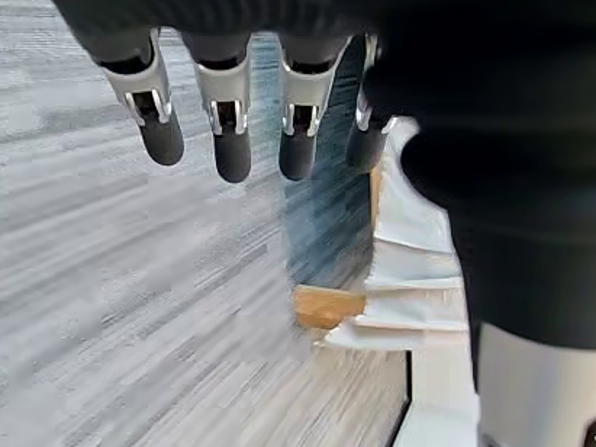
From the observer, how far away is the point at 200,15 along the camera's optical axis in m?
0.079

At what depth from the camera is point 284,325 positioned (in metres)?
1.163

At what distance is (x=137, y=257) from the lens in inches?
30.41

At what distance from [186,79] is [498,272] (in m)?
0.860

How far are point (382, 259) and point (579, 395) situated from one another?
996 millimetres

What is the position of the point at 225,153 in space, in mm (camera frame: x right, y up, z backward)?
(-27, 26, -174)

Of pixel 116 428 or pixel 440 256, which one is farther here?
pixel 440 256

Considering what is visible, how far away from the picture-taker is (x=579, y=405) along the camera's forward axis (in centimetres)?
6.6

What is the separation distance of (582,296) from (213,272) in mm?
900

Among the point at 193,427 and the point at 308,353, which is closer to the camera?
the point at 193,427

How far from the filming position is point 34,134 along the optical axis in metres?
0.630

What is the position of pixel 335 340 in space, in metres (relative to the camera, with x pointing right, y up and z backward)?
(0.097, -0.300, -1.136)

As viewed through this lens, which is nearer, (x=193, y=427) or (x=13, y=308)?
(x=13, y=308)

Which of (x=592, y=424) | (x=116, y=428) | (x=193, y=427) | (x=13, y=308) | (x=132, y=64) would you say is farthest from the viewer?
(x=193, y=427)

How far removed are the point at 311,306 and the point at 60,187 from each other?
685mm

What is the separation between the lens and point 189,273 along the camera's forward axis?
875 millimetres

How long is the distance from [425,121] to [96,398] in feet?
2.615

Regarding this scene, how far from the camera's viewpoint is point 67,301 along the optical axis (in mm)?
673

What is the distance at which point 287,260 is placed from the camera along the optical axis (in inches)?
45.55

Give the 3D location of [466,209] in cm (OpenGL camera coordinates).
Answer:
(2.4, 0.2, -6.5)

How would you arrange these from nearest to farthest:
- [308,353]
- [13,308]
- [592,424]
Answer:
[592,424]
[13,308]
[308,353]

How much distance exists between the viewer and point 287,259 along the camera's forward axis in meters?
1.156

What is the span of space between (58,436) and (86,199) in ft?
1.193
